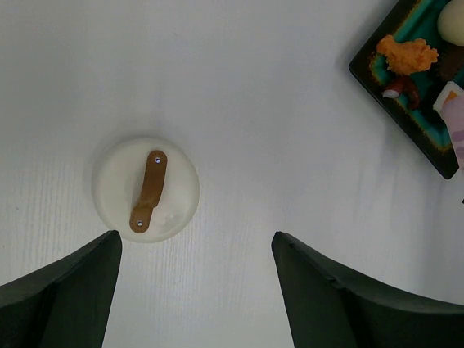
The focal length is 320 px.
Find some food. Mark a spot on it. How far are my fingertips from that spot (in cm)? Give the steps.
Where the fingertips would meet: at (199, 241), depth ≈ 14.9 cm
Food: at (410, 57), depth ≈ 34.5 cm
Ahead = object depth − fingertip depth = 34.5 − 14.9 = 19.6 cm
Right of the fingertips ≈ 22.8 cm
Down from the fingertips ≈ -17.4 cm
Distance = √(ahead² + right² + down²) = √(19.6² + 22.8² + (-17.4)²) = 34.7 cm
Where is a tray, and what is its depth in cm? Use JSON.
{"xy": [412, 20], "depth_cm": 36.9}
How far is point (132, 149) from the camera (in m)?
0.305
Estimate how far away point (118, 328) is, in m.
0.345
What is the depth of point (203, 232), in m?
0.354
